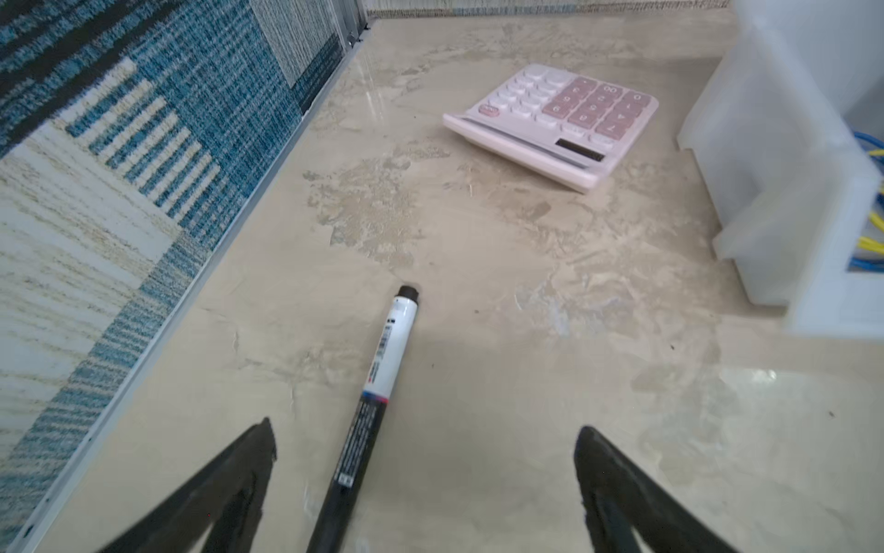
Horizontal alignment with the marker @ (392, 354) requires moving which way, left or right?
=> Left
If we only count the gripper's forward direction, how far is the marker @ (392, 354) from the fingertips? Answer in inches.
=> 3.1 inches
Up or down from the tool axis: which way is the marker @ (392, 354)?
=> Down
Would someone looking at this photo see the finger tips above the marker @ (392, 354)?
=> No
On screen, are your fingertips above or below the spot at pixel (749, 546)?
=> Above
